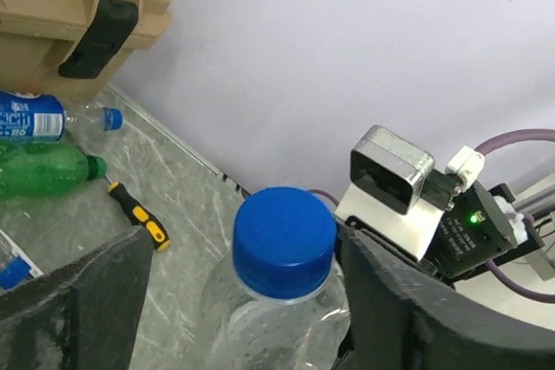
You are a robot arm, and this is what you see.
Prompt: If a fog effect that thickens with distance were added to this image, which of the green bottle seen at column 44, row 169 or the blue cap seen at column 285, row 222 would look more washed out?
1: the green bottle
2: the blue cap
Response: 1

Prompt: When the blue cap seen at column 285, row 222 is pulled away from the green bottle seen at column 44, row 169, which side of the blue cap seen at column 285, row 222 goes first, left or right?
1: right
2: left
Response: 1

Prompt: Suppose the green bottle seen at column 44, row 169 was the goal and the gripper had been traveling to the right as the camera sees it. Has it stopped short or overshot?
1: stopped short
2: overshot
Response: 2

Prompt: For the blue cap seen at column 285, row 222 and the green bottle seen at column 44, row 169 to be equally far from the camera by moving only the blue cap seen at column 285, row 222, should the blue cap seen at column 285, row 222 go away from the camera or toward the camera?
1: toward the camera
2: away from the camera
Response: 2

